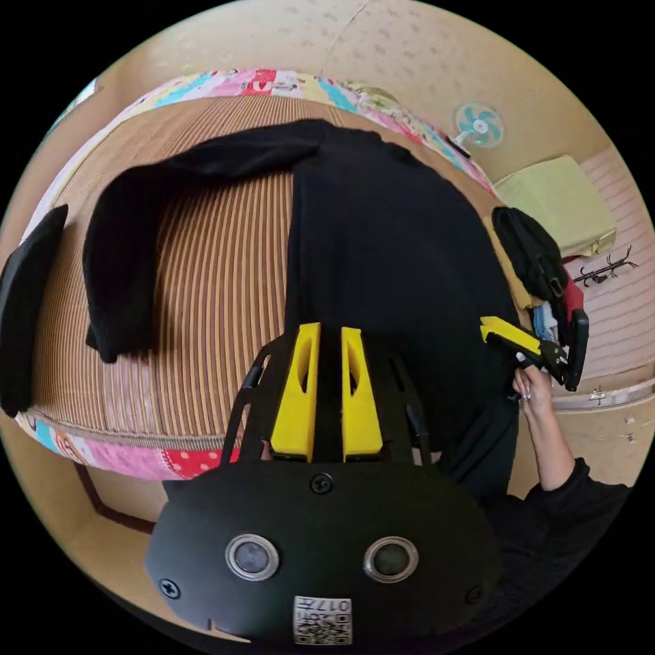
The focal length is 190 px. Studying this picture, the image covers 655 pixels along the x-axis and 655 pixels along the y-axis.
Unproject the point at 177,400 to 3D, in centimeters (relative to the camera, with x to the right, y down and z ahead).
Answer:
(-15.7, 6.7, 15.5)

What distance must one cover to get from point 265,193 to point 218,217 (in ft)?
0.271

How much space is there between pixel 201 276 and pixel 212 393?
0.131 metres

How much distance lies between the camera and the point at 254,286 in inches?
8.15

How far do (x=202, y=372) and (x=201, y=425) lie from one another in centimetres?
5.4

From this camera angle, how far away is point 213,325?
7.23 inches

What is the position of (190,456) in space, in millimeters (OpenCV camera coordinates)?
(-150, 130, 151)

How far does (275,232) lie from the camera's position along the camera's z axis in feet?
0.755

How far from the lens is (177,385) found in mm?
158

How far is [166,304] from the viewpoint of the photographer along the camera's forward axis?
16.9cm

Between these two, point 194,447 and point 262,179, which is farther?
point 262,179

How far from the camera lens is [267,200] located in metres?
0.237

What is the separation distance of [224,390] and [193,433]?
0.059m

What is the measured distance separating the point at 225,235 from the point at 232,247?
0.022 metres

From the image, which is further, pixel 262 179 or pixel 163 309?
pixel 262 179

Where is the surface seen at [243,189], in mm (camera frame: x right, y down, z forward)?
(-132, -224, 228)

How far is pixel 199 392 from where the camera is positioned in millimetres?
165

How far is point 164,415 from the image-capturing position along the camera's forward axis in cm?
14.6

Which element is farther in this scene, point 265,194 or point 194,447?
point 265,194

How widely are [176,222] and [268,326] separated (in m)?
0.207

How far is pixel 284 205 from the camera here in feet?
0.796
